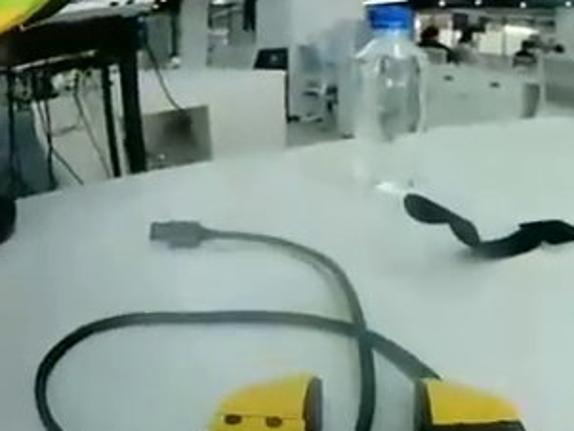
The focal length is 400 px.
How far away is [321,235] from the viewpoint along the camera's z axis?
0.794 ft

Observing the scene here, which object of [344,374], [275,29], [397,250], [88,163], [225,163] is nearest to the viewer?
[344,374]

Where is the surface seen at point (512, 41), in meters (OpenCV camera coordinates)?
(2.596, -2.091, 3.926)

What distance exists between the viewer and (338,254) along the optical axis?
8.64 inches

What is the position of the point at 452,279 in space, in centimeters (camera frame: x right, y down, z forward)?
(8.1, 3.3, 18.6)

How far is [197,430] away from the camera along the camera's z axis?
0.381 feet

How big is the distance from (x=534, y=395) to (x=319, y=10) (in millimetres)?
4562

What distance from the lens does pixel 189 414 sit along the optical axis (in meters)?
0.122

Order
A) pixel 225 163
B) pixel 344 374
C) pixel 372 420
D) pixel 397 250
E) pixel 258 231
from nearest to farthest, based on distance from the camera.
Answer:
pixel 372 420, pixel 344 374, pixel 397 250, pixel 258 231, pixel 225 163

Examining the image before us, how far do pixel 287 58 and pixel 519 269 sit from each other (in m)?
4.330

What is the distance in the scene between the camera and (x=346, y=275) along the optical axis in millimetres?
198

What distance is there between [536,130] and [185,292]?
58.1 cm

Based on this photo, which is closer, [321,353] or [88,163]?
[321,353]

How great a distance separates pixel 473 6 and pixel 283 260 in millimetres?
5257

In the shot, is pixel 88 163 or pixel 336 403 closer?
pixel 336 403

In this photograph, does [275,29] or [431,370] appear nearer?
[431,370]

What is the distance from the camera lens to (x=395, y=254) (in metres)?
0.214

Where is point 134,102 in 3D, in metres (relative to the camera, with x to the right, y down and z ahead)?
(-0.282, -0.193, 0.672)

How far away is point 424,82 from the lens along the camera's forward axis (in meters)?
0.277

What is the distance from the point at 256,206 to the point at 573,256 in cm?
21.2

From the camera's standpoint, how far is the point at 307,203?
29.2cm

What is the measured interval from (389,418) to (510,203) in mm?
217

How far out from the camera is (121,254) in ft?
0.756
